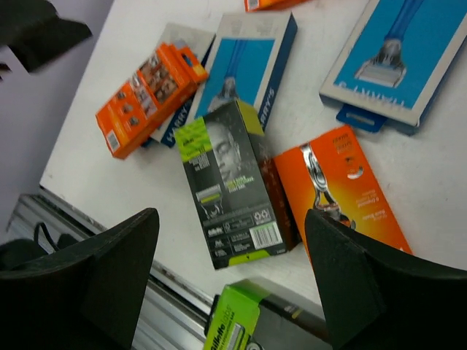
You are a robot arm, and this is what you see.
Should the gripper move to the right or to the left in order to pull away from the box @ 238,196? left
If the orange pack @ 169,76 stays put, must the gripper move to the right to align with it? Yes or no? no
